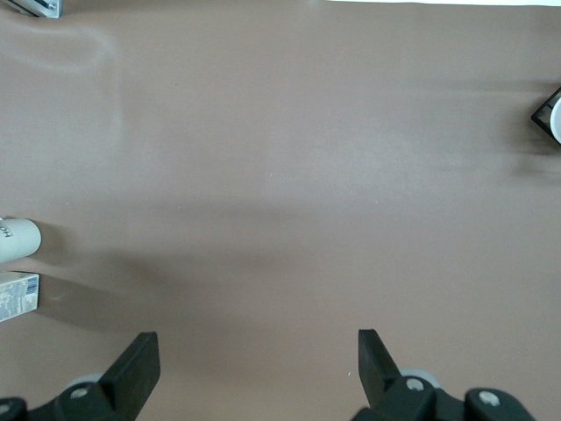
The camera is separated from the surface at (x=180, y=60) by 0.619 m.
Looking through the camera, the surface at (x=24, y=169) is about 0.672 m away.
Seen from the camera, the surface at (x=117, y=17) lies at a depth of 0.624 m.
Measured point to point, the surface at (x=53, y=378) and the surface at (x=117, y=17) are 0.742 m apart.
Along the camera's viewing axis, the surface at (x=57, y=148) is 0.661 m out.
